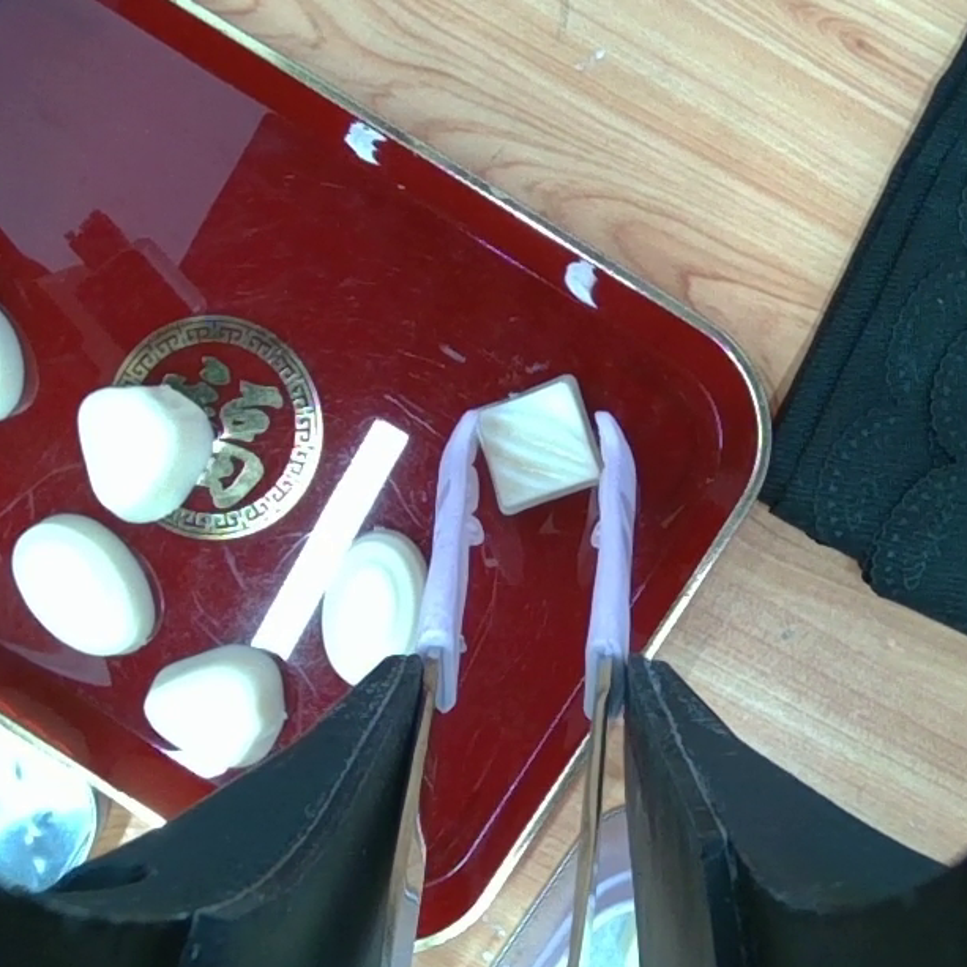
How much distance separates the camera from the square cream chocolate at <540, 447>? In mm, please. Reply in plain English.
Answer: The square cream chocolate at <540, 447> appears at a camera distance of 234 millimetres.
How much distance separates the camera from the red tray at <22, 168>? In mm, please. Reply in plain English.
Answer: The red tray at <22, 168> appears at a camera distance of 251 millimetres.
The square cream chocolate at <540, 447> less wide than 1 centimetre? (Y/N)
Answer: N
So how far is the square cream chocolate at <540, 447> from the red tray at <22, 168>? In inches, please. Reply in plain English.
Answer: The estimated distance from the red tray at <22, 168> to the square cream chocolate at <540, 447> is 6 inches.
